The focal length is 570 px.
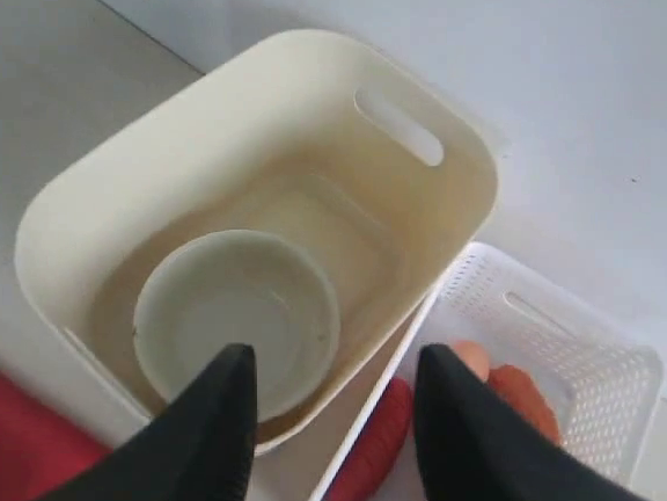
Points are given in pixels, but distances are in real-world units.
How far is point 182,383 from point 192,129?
15.1 cm

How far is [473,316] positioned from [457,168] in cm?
12.7

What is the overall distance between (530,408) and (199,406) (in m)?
0.347

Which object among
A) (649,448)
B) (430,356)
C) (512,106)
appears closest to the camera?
(430,356)

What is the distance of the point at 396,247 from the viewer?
0.450m

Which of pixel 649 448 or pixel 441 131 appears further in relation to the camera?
pixel 649 448

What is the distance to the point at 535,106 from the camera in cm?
31.3

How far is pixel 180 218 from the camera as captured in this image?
0.392 meters

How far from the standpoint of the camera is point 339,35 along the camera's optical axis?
0.350 m

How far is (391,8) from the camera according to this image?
1.064 ft

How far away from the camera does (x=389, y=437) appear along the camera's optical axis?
1.222ft

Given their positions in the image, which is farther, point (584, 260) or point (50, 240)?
point (584, 260)

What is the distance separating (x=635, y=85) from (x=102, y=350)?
31.2 cm

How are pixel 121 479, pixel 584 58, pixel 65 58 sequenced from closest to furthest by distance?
1. pixel 121 479
2. pixel 584 58
3. pixel 65 58

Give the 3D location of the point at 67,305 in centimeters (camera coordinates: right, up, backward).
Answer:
(-14.1, -2.9, -30.6)

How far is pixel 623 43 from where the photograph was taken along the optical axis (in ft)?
0.845

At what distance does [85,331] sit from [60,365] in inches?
3.46

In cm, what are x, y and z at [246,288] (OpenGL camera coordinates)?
(-6.1, -2.6, -40.2)

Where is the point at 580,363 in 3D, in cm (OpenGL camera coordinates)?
(17.2, -7.8, -40.4)

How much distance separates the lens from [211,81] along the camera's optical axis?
32.7 cm

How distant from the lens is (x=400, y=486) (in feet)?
1.253

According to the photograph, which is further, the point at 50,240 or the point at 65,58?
the point at 65,58

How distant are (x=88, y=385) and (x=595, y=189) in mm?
343
